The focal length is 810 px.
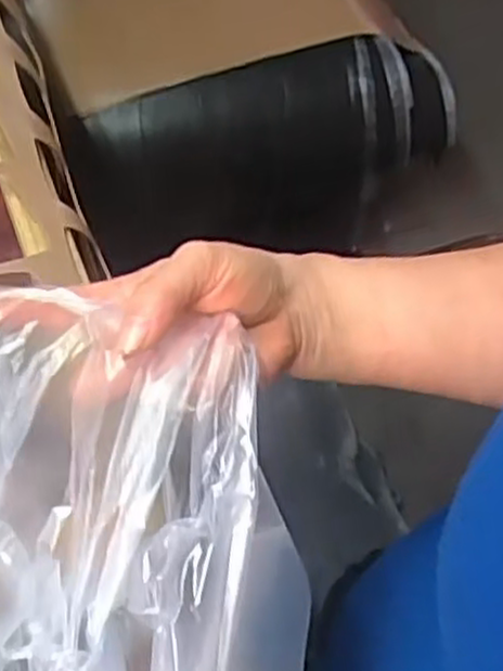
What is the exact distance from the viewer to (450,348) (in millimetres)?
399

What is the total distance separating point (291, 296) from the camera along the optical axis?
1.260ft

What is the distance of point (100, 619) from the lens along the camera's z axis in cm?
29.9

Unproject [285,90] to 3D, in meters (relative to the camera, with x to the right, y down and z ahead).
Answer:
(0.046, -0.346, 1.212)

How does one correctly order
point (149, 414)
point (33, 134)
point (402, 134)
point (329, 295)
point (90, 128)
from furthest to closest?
point (402, 134)
point (90, 128)
point (33, 134)
point (329, 295)
point (149, 414)

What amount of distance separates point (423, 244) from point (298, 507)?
569 mm

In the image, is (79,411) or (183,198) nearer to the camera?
(79,411)

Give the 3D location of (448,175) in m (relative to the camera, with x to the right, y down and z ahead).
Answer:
(0.356, -0.287, 1.547)

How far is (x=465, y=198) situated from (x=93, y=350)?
134.9 cm

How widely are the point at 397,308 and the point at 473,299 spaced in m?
0.038

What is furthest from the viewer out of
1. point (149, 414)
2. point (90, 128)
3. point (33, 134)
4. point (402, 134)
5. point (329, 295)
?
point (402, 134)

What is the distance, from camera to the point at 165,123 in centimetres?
120.5

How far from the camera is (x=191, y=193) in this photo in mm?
1299

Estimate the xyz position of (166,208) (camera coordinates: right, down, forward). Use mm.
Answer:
(-136, -197, 1304)

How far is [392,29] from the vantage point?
4.679ft

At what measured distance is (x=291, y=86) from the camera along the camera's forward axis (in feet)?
3.947

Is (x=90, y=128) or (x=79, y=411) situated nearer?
(x=79, y=411)

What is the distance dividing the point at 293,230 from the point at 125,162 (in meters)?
0.320

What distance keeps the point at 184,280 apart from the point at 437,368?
0.467ft

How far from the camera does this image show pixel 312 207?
1378mm

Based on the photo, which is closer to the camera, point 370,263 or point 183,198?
point 370,263

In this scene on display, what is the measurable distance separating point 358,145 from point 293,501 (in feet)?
1.906

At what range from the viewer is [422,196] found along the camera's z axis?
1.542 m
